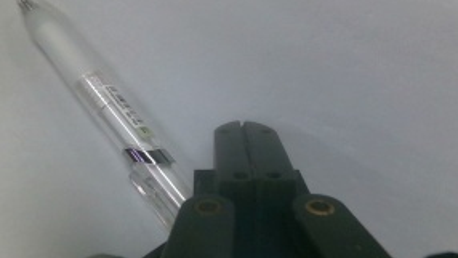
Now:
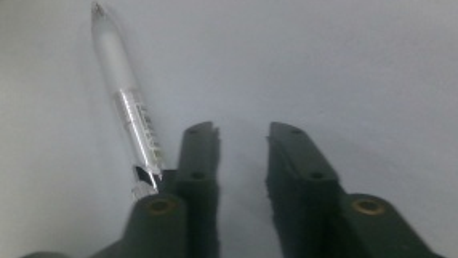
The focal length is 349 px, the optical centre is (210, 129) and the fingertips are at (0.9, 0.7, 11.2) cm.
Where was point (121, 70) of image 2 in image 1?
[76, 56]
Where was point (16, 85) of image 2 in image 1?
out of view
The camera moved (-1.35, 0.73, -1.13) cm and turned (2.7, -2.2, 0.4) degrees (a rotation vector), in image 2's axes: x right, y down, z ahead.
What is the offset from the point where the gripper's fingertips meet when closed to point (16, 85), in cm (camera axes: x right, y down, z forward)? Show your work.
Same point in image 1: out of view, so can't triangulate
Estimated depth ≈ 14.8 cm
Right of the camera = (x - centre x) * depth / focal length = (16 - 210) * 14.8 / 349 = -8.2 cm
Down from the camera = (y - centre y) * depth / focal length = (85 - 129) * 14.8 / 349 = -1.9 cm
Offset = (right, down, depth) - fingertips = (-8.2, -1.9, 14.8) - (0.9, 0.7, 11.2) = (-9.1, -2.6, 3.6) cm
Would closing now pinch that exact spot? no
